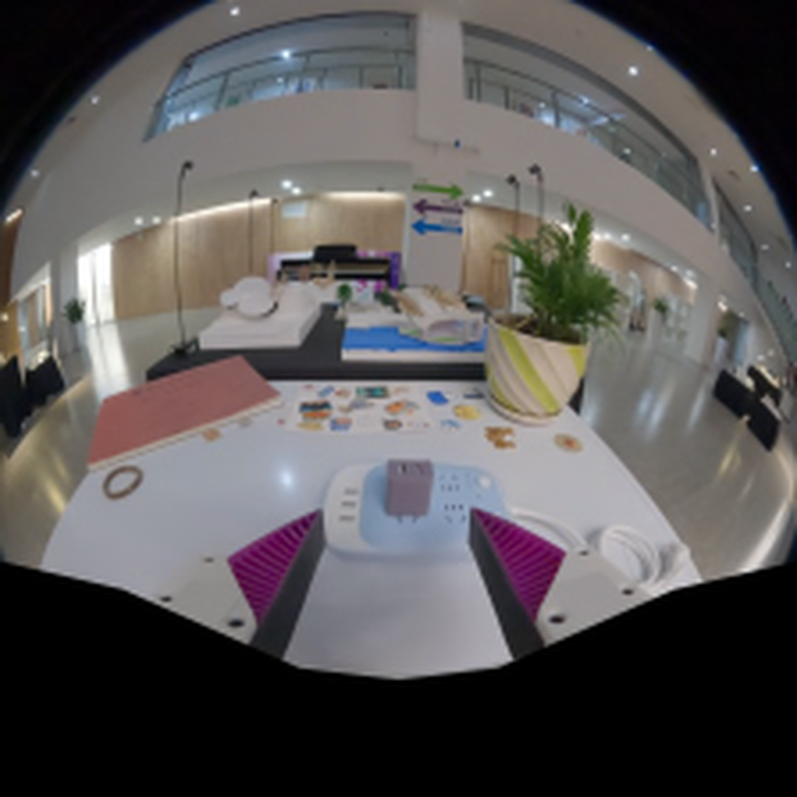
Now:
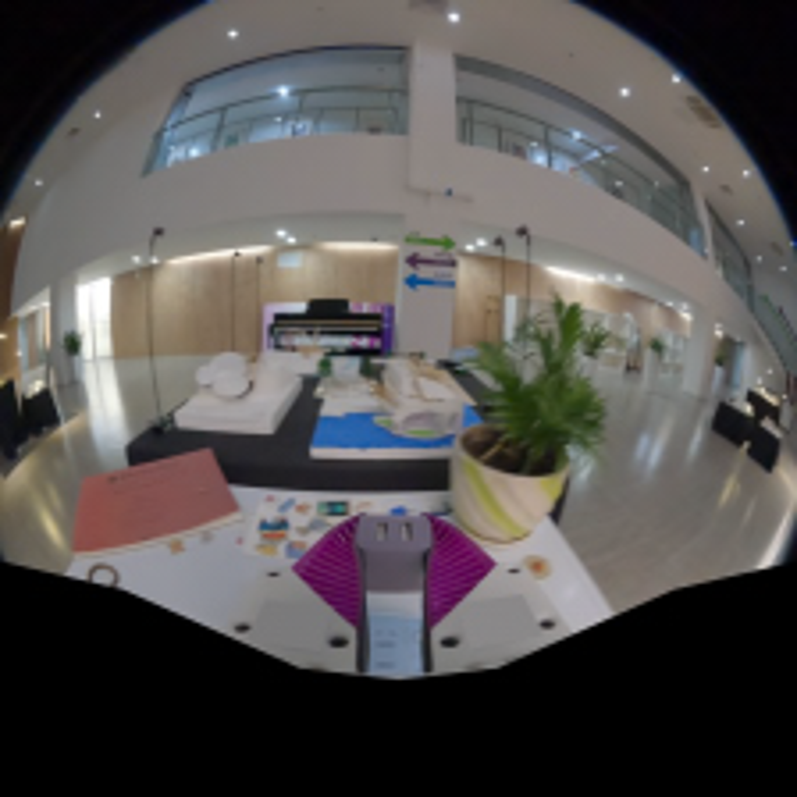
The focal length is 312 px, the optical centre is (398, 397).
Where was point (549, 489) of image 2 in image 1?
[577, 362]
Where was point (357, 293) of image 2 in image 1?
[363, 241]
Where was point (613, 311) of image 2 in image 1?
[619, 269]
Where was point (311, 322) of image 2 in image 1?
[319, 266]
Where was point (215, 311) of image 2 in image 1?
[219, 264]
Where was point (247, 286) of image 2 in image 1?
[251, 238]
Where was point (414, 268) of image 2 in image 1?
[422, 214]
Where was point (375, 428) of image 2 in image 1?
[401, 336]
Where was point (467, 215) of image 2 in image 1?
[475, 165]
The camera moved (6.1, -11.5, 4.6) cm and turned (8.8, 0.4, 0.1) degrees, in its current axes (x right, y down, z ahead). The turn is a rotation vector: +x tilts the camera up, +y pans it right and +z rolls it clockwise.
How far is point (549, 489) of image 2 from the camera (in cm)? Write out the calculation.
In image 1: (577, 362)
Lens distortion: too large to triangulate
Depth ≈ 36.1 cm
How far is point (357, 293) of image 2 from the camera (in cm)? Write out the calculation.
In image 1: (363, 241)
Lens distortion: too large to triangulate
Depth ≈ 522.6 cm
